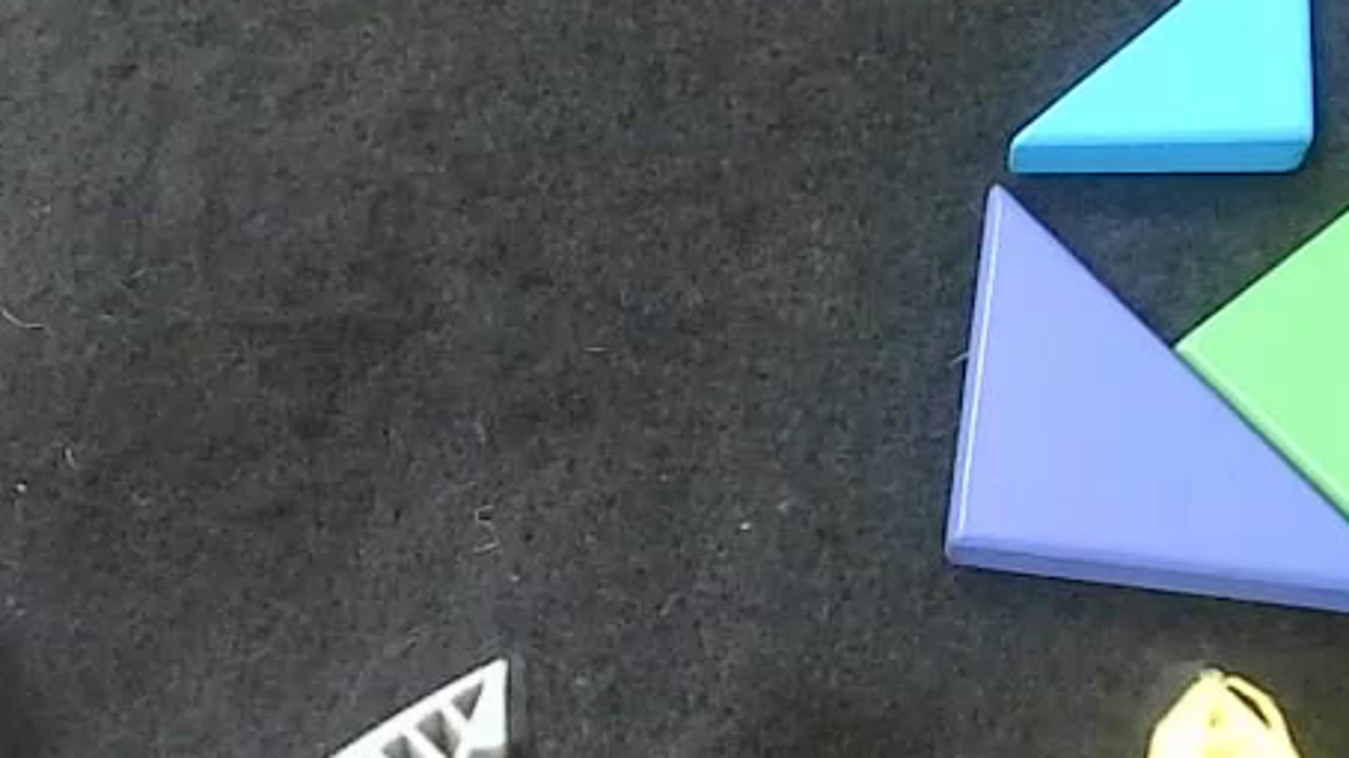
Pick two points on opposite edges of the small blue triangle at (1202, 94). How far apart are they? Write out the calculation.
Actual size: about 2.2 cm
Edges: (1149, 29), (1265, 172)
Size in the image = sqrt((1265 - 1149)^2 + (172 - 29)^2) = 184 px
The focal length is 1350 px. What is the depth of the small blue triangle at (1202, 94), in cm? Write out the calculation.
Depth = focal length * actual size / size in the image = 1350 * 2.2 / 184 = 16.1 cm
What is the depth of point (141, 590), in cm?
17.8
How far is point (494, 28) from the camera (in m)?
0.198
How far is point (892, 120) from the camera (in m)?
0.179
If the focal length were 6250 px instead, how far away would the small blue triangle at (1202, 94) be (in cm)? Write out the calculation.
Depth = focal length * actual size / size in the image = 6250 * 2.2 / 184 = 74.7 cm
